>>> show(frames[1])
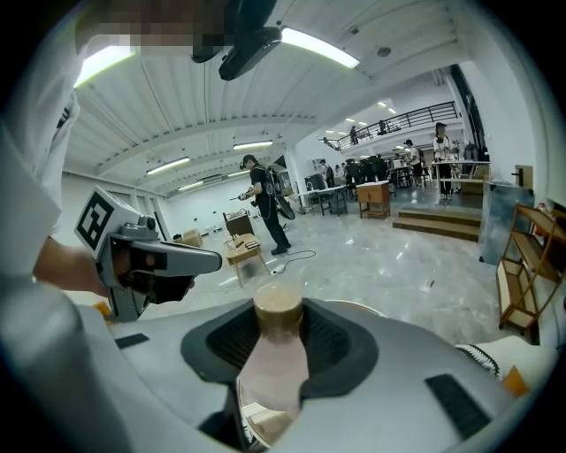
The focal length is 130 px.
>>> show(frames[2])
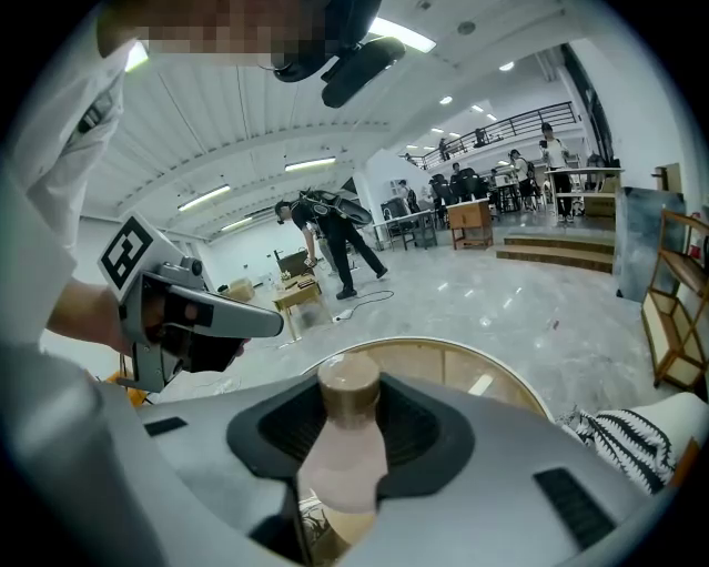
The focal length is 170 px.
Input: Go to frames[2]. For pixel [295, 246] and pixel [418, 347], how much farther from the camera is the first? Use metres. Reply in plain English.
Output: From the camera, pixel [295, 246] is more distant than pixel [418, 347] by 4.63 metres.
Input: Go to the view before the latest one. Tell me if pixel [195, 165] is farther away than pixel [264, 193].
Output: yep
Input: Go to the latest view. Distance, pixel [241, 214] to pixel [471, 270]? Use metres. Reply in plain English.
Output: Straight-line distance, pixel [241, 214] to pixel [471, 270]: 6.02 metres.
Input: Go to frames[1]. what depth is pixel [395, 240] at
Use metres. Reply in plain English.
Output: Pixel [395, 240] lies at roughly 1.59 metres from the camera.
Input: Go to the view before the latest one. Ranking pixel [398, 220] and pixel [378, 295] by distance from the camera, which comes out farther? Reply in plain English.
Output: Comparing pixel [378, 295] and pixel [398, 220], the more distant object is pixel [398, 220].
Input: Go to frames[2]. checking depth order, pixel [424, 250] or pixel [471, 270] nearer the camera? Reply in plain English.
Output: Looking at pixel [424, 250] and pixel [471, 270], what sits nearer the lens is pixel [471, 270].
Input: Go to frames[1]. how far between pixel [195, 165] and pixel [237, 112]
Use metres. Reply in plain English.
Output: A string stretched from pixel [195, 165] to pixel [237, 112] would measure 2.32 metres.
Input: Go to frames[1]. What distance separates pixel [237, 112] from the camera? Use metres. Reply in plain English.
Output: Pixel [237, 112] sits 2.10 metres from the camera.
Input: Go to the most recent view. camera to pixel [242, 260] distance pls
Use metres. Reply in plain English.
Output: The estimated depth of pixel [242, 260] from the camera is 4.80 metres.
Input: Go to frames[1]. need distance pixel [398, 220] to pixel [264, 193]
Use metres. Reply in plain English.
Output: Measured point to point, pixel [398, 220] and pixel [264, 193] are 2.35 metres apart.
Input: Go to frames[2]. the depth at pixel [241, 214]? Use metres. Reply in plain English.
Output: The estimated depth of pixel [241, 214] from the camera is 4.51 metres.
